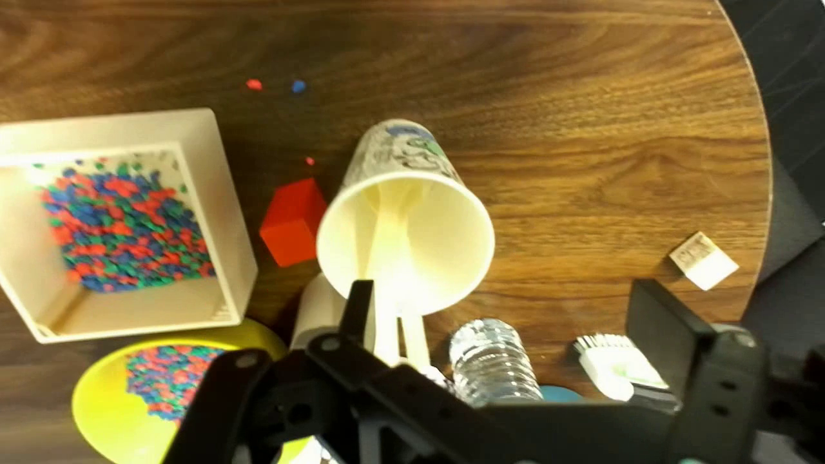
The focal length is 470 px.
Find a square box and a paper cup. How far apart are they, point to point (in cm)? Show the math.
Square box: pixel (232, 258), depth ~ 30.8 cm
Paper cup: pixel (406, 239), depth ~ 27.5 cm
Gap across the image ~ 11.5 cm
Depth gap = 30.8 - 27.5 = 3.3 cm
Distance = sqrt(gap across the image**2 + depth gap**2) = sqrt(11.5**2 + 3.3**2) = 12.0 cm
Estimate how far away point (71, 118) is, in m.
0.30
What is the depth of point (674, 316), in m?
0.13
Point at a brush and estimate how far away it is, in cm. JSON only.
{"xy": [622, 367], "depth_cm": 41.4}
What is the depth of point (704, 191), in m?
0.37
